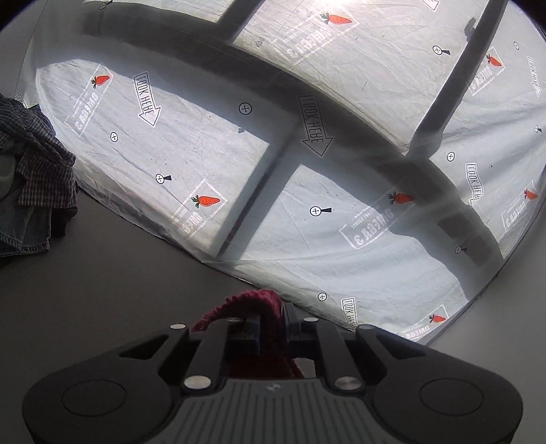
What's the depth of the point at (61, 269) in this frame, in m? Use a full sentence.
The z-distance from the camera to the point at (61, 269) is 0.376 m.

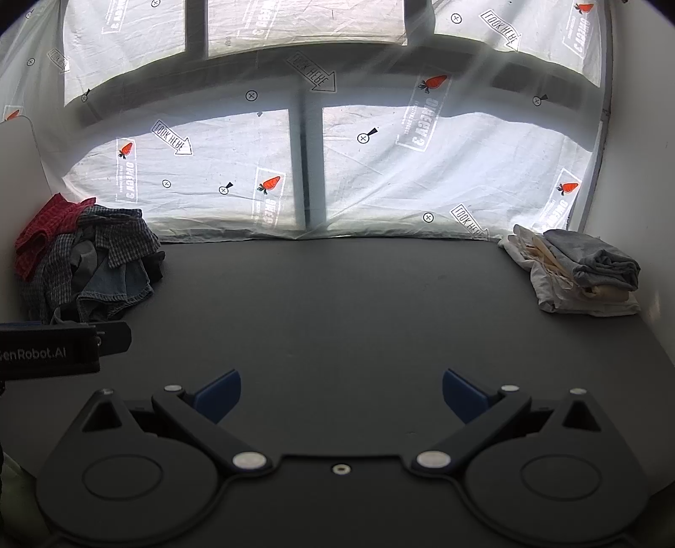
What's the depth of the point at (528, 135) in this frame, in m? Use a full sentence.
The z-distance from the camera to the point at (528, 135) is 0.641 m.

